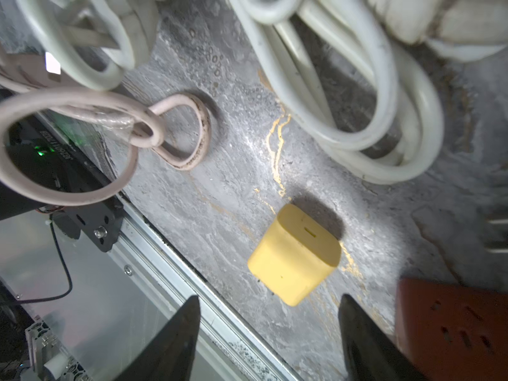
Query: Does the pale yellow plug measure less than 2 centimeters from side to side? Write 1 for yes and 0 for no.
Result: 0
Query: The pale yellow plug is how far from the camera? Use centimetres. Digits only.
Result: 11.7
